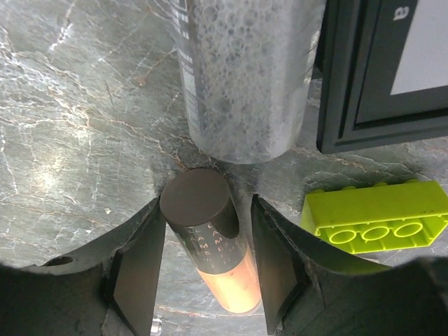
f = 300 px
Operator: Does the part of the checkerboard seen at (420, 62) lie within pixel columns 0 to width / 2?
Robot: no
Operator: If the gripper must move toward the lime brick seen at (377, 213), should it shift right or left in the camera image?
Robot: right
